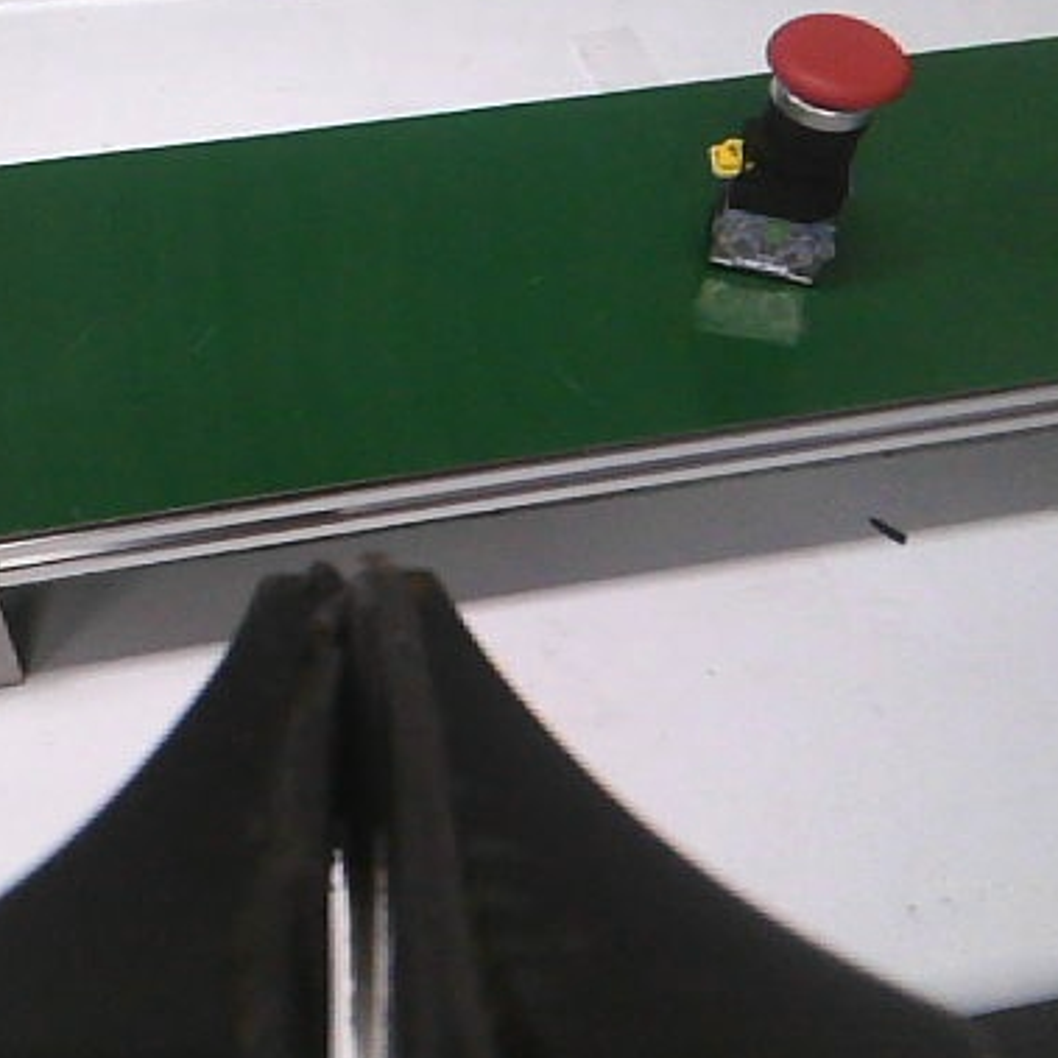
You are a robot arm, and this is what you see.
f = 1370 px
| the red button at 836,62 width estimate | 4 centimeters |
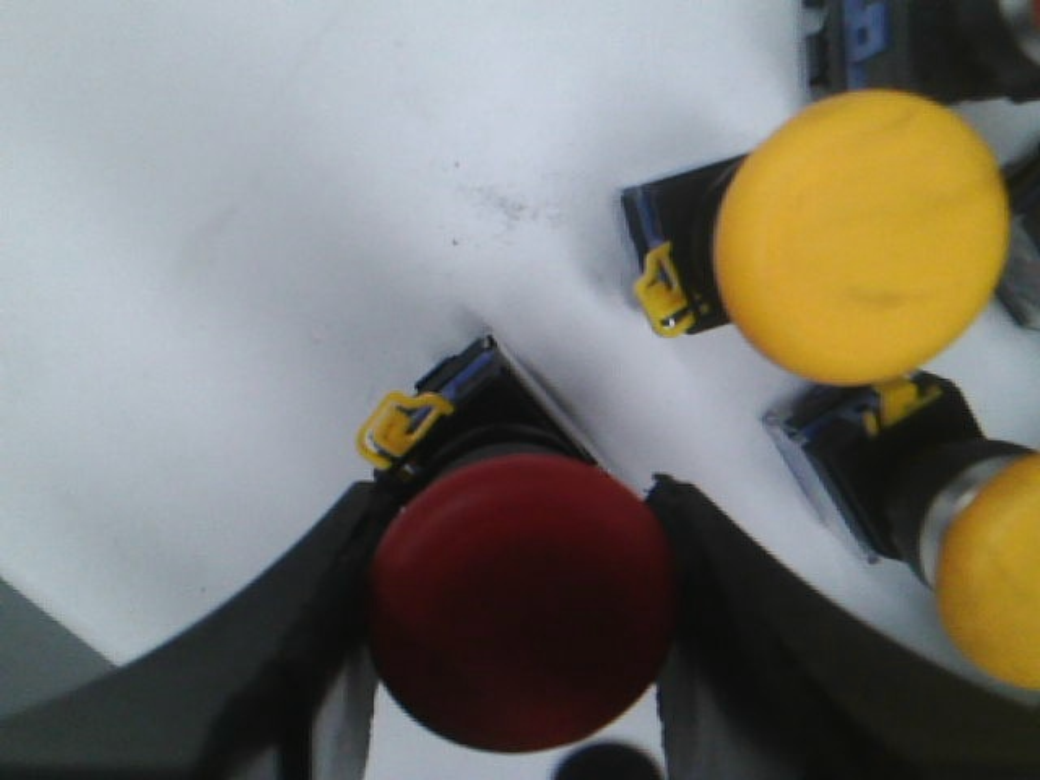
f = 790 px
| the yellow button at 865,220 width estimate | 4 centimeters |
